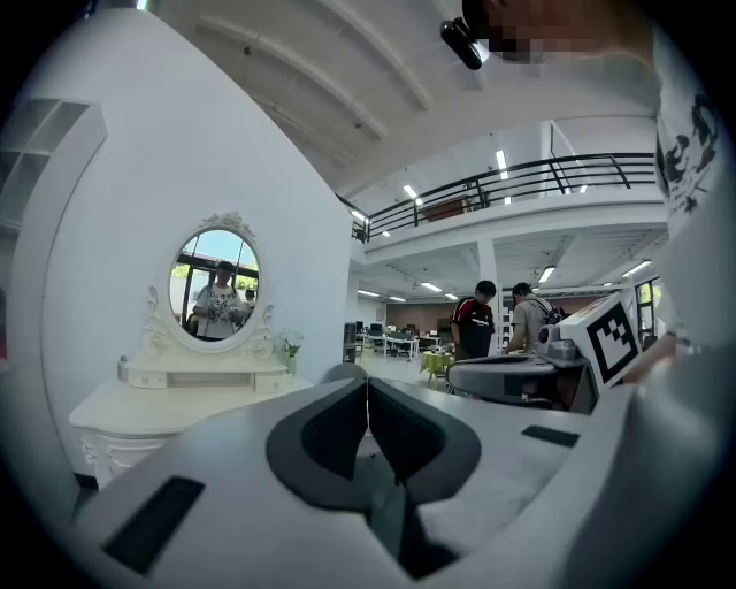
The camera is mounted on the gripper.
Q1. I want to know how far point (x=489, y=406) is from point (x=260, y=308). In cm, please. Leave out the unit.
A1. 101.5

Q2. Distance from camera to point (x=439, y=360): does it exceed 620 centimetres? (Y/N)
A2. N

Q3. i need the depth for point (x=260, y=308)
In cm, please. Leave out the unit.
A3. 85.2

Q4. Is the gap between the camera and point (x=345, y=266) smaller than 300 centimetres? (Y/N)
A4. Y

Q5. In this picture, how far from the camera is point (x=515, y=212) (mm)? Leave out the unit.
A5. 2046

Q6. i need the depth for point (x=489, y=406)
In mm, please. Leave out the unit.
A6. 64

